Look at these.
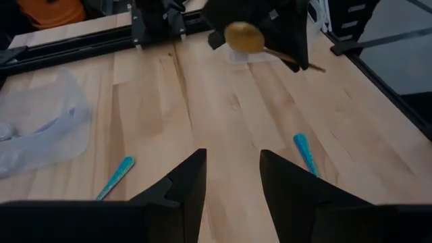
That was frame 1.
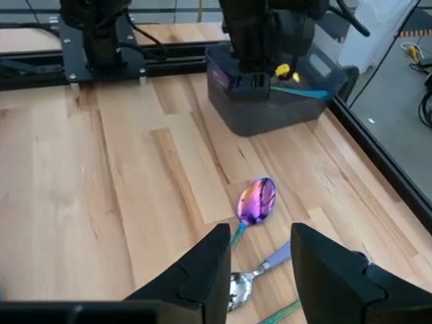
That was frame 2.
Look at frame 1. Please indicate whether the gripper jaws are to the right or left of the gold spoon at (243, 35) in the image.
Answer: left
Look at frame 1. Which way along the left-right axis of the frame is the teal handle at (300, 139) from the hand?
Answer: right
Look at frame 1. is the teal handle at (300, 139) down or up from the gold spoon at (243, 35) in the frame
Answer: down
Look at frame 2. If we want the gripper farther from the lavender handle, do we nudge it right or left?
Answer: left
